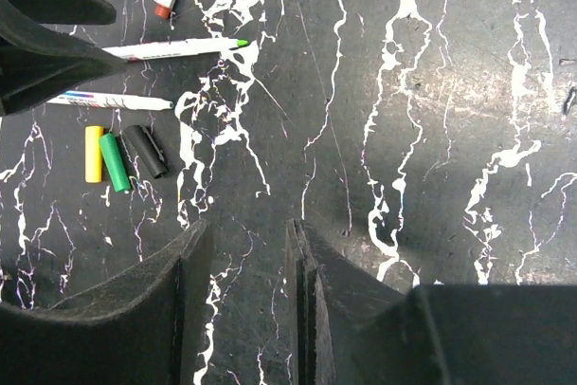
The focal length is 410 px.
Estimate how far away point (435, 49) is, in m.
0.218
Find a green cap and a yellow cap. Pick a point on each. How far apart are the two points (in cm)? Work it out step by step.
Green cap: pixel (112, 158), depth ≈ 29.6 cm
Yellow cap: pixel (93, 130), depth ≈ 29.9 cm
Offset in the image plane ≈ 2.6 cm
Depth offset = 29.9 - 29.6 = 0.3 cm
Distance = √(offset in the image plane² + depth offset²) = √(2.6² + 0.3²) = 2.6 cm
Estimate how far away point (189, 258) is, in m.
0.113
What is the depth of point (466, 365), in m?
0.031
